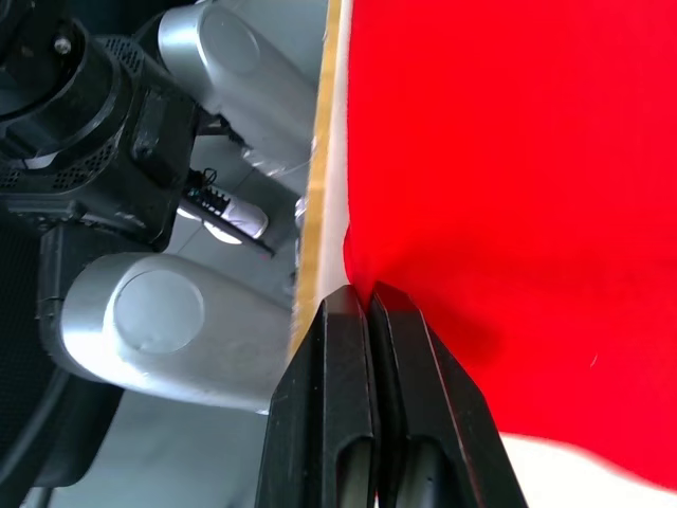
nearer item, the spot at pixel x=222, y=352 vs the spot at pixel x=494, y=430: The spot at pixel x=494, y=430
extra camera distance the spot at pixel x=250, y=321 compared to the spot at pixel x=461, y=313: 205 mm
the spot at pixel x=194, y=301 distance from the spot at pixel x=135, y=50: 158 mm
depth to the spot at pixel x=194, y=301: 276 mm
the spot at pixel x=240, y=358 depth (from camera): 302 mm
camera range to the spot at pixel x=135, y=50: 243 mm
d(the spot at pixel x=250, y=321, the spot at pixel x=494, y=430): 262 mm
